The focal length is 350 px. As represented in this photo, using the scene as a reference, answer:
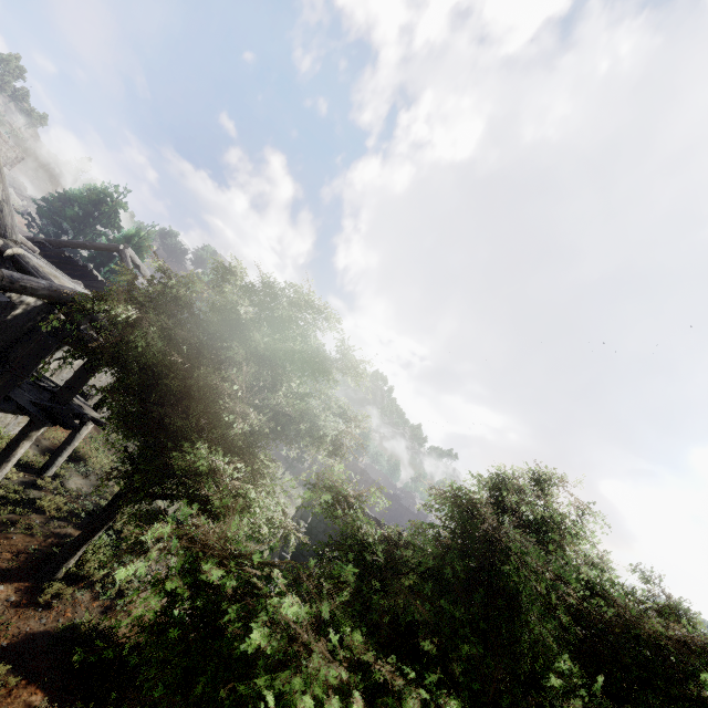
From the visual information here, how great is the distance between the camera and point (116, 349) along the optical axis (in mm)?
7863

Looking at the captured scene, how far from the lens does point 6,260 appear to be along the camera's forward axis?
9133mm

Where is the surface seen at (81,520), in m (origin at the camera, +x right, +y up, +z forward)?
(-8.32, -5.08, 10.80)

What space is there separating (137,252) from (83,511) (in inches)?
907

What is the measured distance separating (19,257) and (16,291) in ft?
8.91

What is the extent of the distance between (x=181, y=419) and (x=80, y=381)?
227 inches

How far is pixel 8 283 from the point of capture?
7.17 meters

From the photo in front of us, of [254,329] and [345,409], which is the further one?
[345,409]

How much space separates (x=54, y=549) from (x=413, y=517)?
53.8 m

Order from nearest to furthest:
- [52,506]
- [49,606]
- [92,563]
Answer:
1. [49,606]
2. [92,563]
3. [52,506]

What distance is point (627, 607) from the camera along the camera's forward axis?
4742 millimetres

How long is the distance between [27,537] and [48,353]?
4.99m

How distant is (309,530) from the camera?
16875 mm

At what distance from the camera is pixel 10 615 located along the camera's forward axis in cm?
752

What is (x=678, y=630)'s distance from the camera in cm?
433

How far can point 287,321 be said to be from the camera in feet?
32.2

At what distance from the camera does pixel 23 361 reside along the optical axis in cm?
855

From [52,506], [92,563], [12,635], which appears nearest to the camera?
[12,635]

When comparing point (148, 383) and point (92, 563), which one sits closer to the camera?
point (148, 383)

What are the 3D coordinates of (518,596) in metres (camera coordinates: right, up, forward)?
(1.68, -2.48, 3.62)

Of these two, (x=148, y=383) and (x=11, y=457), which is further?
(x=11, y=457)

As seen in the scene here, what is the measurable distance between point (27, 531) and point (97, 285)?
17762mm

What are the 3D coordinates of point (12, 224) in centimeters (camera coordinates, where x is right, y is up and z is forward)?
(-911, 347, 945)
